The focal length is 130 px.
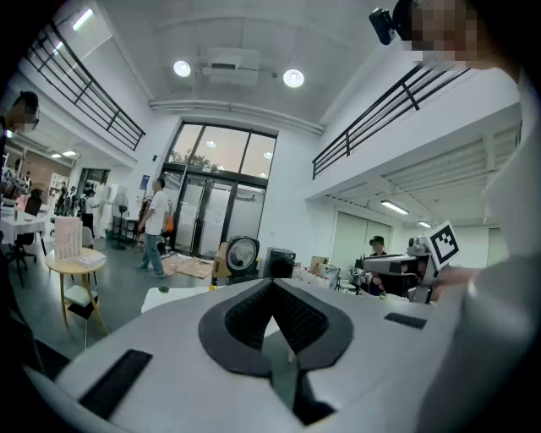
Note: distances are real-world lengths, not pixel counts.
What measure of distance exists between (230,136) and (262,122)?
1.16 m

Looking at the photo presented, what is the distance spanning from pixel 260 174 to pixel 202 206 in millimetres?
1988

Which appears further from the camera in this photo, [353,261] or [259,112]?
[353,261]

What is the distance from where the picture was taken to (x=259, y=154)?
12.686 ft

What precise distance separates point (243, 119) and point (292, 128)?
164.7 centimetres

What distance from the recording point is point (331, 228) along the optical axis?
3817 mm

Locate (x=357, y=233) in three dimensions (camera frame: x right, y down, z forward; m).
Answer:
(3.094, 0.655, 4.074)

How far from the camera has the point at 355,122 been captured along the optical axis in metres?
1.95

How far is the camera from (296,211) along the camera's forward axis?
11.975 ft

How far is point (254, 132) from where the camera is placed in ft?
12.75

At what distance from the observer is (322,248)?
3.71 meters

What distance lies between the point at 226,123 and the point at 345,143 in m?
3.67

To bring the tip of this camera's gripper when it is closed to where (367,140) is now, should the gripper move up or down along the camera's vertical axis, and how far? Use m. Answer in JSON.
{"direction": "up", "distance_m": 1.415}

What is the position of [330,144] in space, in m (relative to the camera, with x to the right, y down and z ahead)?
(1.548, -1.888, 2.932)

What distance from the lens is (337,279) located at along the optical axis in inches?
119.84

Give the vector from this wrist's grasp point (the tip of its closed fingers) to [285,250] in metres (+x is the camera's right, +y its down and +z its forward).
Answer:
(0.324, 0.778, 2.838)

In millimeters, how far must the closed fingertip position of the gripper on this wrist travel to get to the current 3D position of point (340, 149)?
3301

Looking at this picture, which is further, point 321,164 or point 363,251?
point 363,251

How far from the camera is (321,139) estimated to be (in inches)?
147.85

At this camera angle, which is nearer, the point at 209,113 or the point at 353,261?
the point at 209,113

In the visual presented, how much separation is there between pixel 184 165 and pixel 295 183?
11.369ft

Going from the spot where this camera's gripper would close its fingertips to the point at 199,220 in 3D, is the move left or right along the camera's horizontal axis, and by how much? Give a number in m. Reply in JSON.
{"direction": "left", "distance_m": 2.052}

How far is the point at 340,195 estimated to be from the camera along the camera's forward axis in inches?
138.36

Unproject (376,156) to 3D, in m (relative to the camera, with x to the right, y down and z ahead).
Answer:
(1.467, -0.822, 1.386)

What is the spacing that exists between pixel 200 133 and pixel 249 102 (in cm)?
190.8
